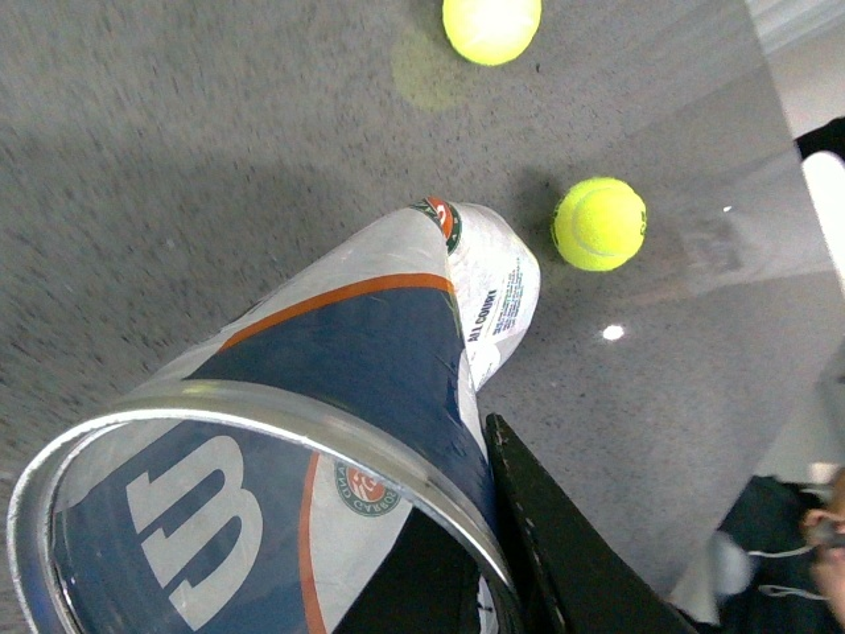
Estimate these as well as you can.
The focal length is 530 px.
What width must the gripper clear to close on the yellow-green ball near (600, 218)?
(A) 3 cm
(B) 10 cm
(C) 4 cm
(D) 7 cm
(D)
